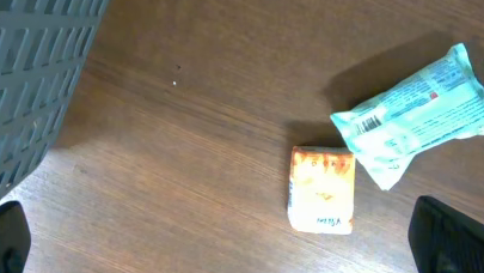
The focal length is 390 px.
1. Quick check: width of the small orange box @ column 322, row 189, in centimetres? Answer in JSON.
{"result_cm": 5.8}
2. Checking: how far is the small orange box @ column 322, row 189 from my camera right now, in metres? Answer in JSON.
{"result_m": 0.345}
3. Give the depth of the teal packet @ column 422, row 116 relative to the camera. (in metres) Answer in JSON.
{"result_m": 0.317}
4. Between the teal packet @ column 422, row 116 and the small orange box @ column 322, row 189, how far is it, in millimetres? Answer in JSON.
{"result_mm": 105}
